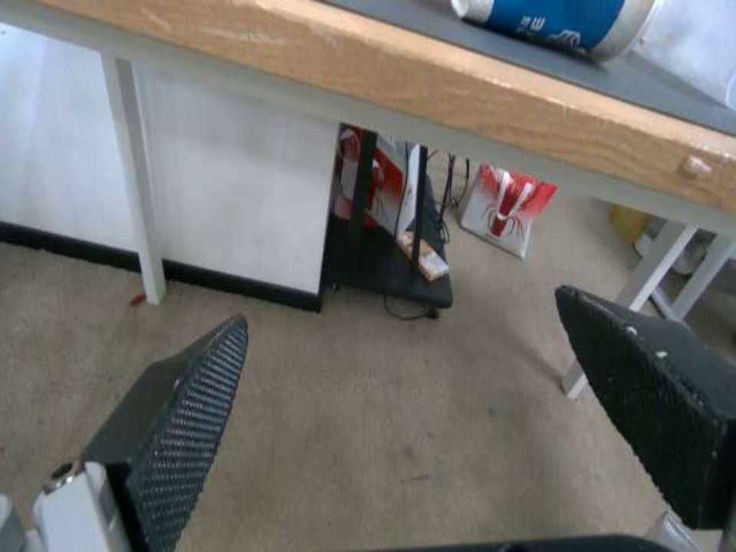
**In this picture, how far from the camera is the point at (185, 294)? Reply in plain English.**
Roughly 102.3 cm.

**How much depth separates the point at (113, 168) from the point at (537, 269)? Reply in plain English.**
About 66.0 cm.

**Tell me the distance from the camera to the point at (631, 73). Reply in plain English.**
25.7 cm or so.

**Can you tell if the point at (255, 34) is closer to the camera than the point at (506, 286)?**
yes

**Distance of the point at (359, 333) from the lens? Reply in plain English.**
I'd say 108.5 cm.

